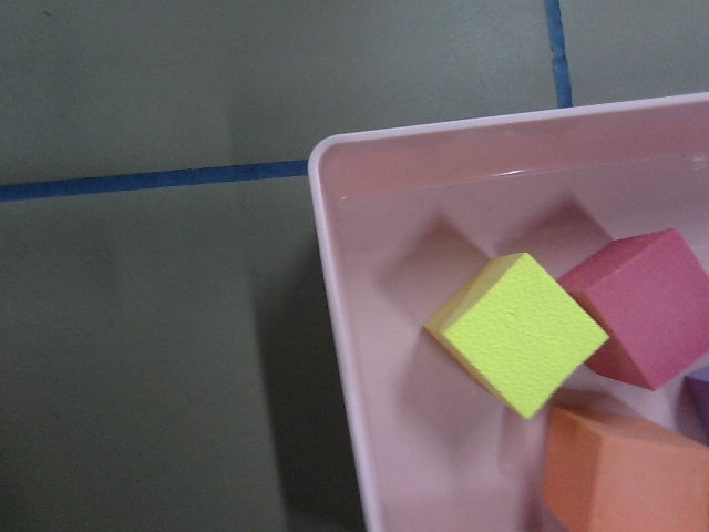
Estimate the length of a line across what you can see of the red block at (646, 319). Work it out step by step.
True size ≈ 8.4 cm
Edges: (620, 239), (667, 379)
Size in pixels = sqrt((667 - 620)^2 + (379 - 239)^2) = 148 px
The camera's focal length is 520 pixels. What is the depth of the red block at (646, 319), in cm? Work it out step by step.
Depth = focal length * true size / size in pixels = 520 * 8.4 / 148 = 29.5 cm
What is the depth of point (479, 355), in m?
0.260
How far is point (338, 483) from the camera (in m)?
0.323
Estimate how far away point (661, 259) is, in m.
0.271
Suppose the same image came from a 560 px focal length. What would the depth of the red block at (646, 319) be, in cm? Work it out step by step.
Depth = focal length * true size / size in pixels = 560 * 8.4 / 148 = 31.8 cm
